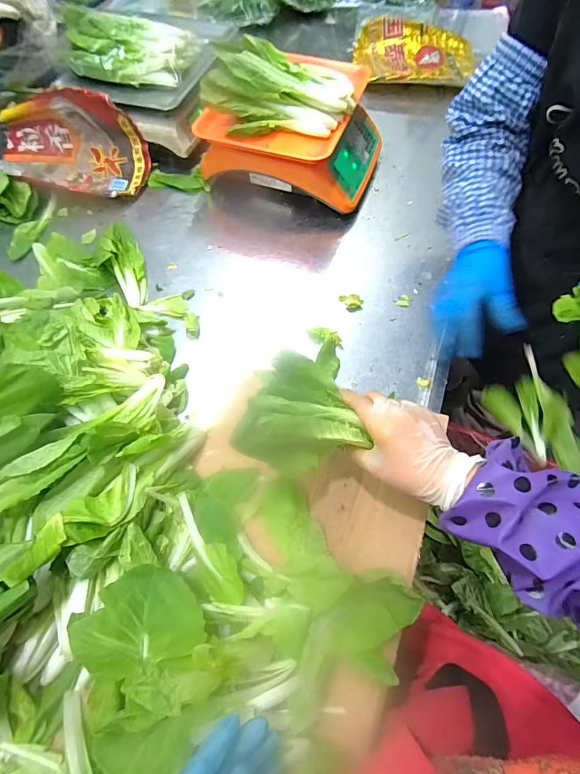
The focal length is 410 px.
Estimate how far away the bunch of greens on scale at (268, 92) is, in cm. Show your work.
Edge pixels: (214, 49), (354, 109)
True span ~ 24.1 cm
Span in the image = sqrt((354 - 214)**2 + (109 - 49)**2) = 152 px
Distance = focal length * true span / span in the image = 410 * 24.1 / 152 = 65.0 cm
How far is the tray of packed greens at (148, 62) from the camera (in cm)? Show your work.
Edge pixels: (59, 17), (214, 59)
True span ~ 30.2 cm
Span in the image = sqrt((214 - 59)**2 + (59 - 17)**2) = 161 px
Distance = focal length * true span / span in the image = 410 * 30.2 / 161 = 76.9 cm
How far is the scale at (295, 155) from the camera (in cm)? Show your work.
Edge pixels: (193, 133), (379, 133)
True span ~ 34.4 cm
Span in the image = 379 - 193 = 186 px
Distance = focal length * true span / span in the image = 410 * 34.4 / 186 = 75.8 cm
